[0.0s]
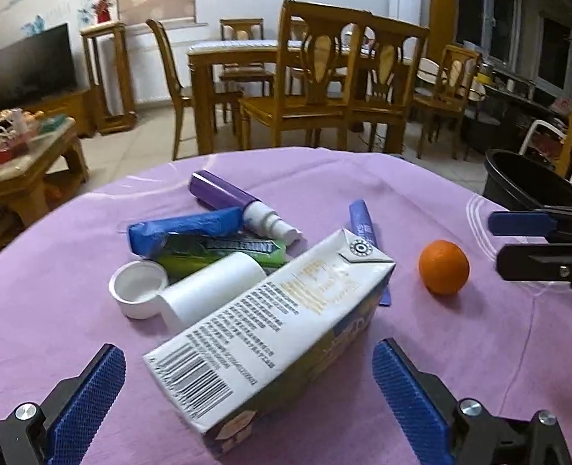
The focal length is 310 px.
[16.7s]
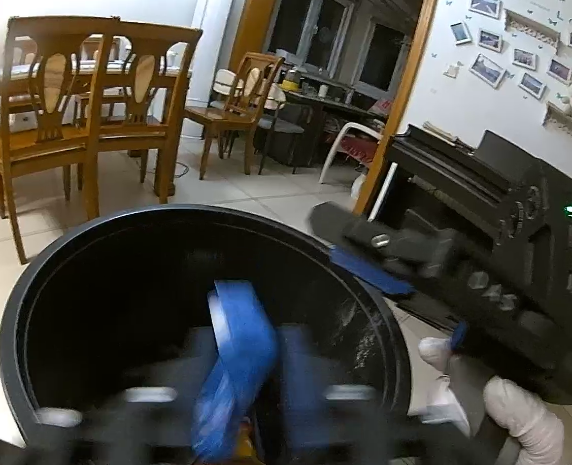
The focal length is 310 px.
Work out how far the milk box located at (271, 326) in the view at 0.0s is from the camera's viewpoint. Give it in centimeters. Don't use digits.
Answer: twelve centimetres
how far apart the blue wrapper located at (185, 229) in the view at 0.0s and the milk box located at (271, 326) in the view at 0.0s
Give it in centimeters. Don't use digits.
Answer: ten centimetres
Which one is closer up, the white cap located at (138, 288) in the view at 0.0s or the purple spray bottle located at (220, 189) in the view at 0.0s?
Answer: the white cap
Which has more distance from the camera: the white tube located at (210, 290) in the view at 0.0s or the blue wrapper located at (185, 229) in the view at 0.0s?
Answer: the blue wrapper
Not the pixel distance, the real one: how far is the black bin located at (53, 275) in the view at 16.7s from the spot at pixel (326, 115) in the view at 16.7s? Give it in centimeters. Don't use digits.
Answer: three hundred twenty-one centimetres
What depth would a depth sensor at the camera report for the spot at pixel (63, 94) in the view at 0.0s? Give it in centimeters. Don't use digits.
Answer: two hundred twenty-six centimetres
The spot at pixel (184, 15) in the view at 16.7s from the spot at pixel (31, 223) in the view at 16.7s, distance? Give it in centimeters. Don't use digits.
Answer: two hundred seventy centimetres
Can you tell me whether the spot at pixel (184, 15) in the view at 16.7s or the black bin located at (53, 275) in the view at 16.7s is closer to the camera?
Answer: the black bin located at (53, 275) in the view at 16.7s
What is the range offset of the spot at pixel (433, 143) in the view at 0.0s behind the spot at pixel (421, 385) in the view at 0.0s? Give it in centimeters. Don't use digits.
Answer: two hundred sixty-two centimetres
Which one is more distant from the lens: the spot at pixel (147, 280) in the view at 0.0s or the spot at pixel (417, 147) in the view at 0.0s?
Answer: the spot at pixel (417, 147) in the view at 0.0s
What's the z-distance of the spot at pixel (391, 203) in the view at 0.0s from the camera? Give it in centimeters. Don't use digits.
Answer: twenty-eight centimetres
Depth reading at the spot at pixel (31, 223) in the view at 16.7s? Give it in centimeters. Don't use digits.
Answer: one hundred twenty-one centimetres
